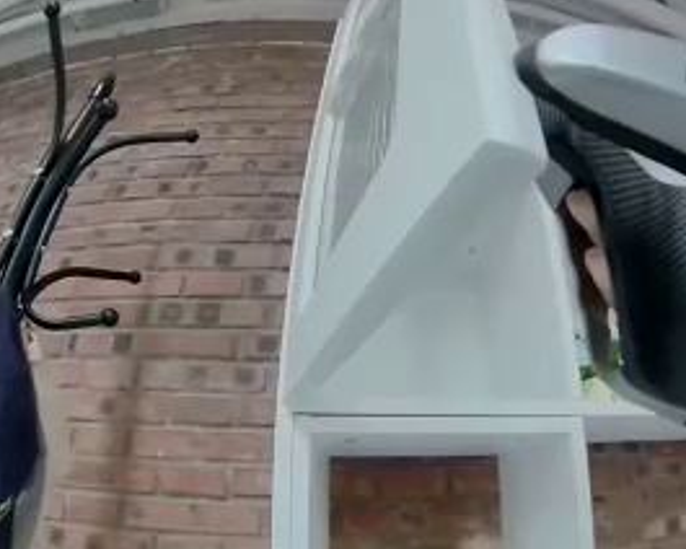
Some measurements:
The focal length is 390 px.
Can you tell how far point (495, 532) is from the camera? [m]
approx. 0.51 meters
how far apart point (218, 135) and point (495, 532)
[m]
approx. 1.06 meters
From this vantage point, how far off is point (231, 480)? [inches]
approx. 23 inches
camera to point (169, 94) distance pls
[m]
approx. 1.11 meters
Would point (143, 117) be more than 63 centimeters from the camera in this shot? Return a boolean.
true
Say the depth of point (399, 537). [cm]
approx. 52 centimeters
